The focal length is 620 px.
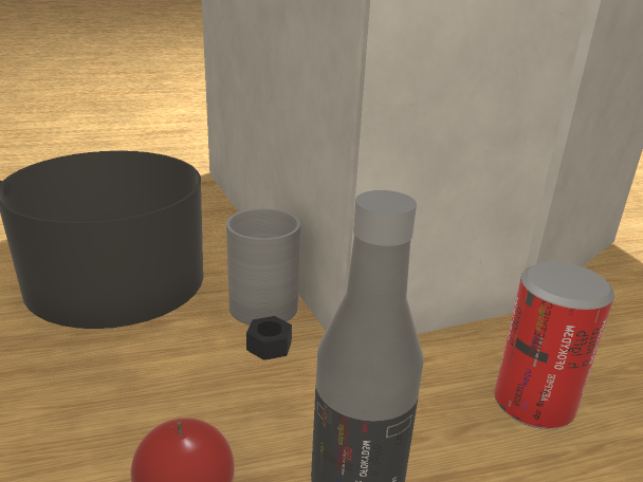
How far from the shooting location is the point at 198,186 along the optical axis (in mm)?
624

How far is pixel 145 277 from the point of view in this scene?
584mm

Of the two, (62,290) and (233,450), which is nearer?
(233,450)

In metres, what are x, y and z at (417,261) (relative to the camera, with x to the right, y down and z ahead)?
(0.087, 0.019, 0.567)

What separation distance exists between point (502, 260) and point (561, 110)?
0.486 feet

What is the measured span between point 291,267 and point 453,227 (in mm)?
156

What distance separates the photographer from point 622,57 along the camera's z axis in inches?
23.51

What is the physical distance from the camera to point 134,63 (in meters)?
1.73

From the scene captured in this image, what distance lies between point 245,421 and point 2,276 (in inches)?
14.26

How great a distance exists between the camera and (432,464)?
45.6cm

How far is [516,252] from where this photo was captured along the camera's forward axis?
61.3cm

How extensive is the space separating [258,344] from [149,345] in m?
0.11

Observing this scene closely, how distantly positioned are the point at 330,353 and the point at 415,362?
0.05m

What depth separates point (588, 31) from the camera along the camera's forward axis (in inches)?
20.80

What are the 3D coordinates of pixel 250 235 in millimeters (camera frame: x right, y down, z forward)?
(-74, -6, 633)

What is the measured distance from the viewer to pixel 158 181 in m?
0.72

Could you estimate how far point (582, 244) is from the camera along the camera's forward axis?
28.09 inches

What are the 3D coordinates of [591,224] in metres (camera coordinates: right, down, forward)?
(0.306, -0.018, 0.713)

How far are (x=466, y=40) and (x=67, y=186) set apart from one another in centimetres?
46.6
